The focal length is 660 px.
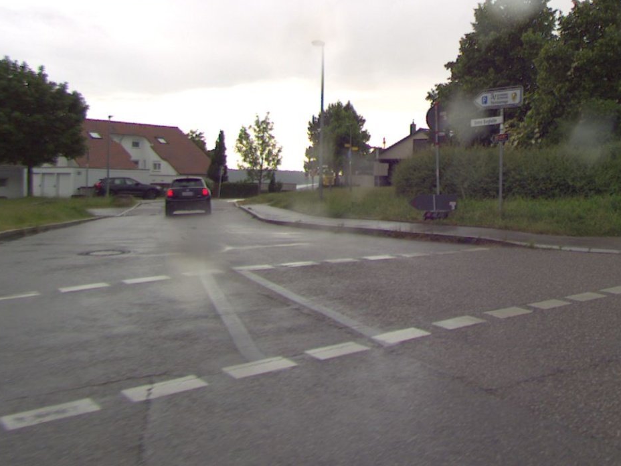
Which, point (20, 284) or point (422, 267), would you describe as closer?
point (20, 284)

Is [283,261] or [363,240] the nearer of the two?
[283,261]

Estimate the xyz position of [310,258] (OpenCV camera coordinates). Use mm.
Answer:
(32, 330, 9534)

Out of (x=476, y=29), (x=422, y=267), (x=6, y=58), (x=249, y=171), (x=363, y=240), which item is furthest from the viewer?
(x=249, y=171)

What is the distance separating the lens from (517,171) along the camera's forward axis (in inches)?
691

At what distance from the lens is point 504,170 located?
58.1ft

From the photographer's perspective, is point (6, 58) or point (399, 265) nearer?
point (399, 265)

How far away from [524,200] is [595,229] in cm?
270

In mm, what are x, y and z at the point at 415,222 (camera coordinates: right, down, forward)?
(2284, -209, 14221)

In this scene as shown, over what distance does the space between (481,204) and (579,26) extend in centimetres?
1328

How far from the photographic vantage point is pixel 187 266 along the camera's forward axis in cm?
877

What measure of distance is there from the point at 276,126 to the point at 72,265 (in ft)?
216

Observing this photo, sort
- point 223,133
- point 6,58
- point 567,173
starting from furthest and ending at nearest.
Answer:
1. point 223,133
2. point 6,58
3. point 567,173

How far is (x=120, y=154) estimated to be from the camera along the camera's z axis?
2999 inches

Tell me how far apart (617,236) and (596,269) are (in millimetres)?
4254

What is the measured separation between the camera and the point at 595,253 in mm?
10444

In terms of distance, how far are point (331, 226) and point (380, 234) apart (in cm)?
214

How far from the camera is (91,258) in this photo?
940 centimetres

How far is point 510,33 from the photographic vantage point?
30736 mm

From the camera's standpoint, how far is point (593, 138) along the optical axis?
2230 centimetres

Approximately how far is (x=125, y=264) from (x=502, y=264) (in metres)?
5.04

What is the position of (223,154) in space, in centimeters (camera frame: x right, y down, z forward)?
(-741, -653, 5846)

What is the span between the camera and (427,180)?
19.6 meters
